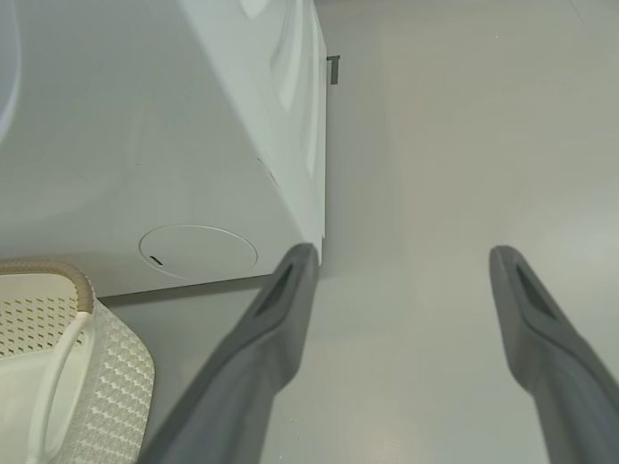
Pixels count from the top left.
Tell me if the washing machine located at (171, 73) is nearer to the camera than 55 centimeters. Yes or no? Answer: yes
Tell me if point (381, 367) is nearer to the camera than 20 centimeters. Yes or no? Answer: no
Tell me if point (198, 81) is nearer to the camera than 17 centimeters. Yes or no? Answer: no
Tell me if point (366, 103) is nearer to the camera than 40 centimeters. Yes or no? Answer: no
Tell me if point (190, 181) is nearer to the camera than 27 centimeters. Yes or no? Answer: no
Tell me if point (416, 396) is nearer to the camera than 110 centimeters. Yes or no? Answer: yes
